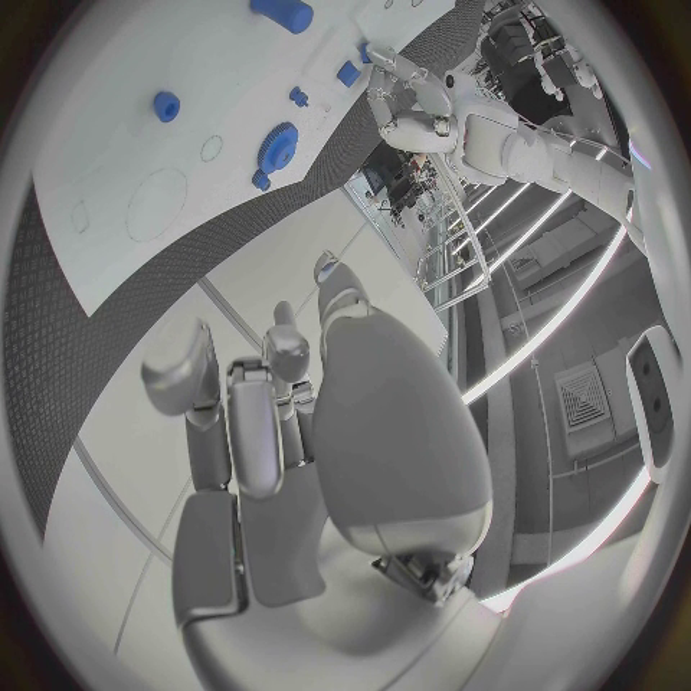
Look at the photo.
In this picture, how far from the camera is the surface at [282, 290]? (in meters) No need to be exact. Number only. 1.05
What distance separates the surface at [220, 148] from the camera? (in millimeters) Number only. 137
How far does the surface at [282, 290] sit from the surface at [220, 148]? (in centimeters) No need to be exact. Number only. 93
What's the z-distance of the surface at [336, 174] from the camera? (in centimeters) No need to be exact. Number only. 54
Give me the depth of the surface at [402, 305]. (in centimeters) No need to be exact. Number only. 137
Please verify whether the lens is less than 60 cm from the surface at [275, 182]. yes
